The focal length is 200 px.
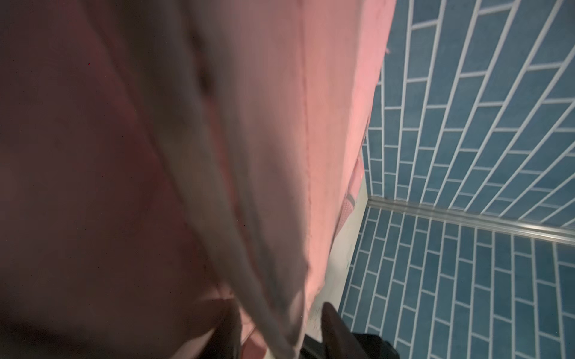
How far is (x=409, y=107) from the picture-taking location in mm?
452

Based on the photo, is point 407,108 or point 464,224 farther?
point 464,224

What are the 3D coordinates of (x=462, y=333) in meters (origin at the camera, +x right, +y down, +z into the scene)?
(0.520, 0.362, 0.567)

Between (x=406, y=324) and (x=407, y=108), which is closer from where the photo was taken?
(x=407, y=108)

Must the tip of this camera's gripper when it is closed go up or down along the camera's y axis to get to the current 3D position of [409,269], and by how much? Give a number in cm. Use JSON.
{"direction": "down", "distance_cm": 18.5}

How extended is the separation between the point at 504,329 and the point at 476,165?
0.42 metres

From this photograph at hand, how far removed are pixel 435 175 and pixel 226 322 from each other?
0.71 meters

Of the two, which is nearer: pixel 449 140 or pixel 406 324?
pixel 449 140

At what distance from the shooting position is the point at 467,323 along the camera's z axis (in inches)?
22.52

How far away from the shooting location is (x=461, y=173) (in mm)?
546

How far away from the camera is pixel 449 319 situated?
1.939 feet

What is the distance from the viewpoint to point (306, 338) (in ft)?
0.50

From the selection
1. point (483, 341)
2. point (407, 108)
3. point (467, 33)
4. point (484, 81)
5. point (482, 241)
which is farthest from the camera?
point (482, 241)

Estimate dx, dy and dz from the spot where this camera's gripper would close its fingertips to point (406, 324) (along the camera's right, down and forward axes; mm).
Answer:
(397, 321, 530)

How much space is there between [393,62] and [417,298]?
64.4cm

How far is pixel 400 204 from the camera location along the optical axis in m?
0.78

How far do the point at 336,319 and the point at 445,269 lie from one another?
787mm

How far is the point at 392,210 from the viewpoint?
31.51 inches

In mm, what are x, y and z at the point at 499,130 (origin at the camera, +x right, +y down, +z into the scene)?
(453, -127, 414)

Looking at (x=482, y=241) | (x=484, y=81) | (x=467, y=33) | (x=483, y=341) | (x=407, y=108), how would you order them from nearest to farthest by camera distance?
1. (x=467, y=33)
2. (x=484, y=81)
3. (x=407, y=108)
4. (x=483, y=341)
5. (x=482, y=241)

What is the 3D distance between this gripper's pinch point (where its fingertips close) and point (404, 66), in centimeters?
47.7

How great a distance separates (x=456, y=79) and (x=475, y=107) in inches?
2.92

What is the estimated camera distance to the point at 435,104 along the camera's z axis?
42.3 cm

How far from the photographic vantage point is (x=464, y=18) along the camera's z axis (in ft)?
1.00

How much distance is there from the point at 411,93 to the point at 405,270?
53.9 cm

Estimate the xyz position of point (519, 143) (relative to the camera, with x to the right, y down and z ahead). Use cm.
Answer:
(50.0, -10.4, 42.0)
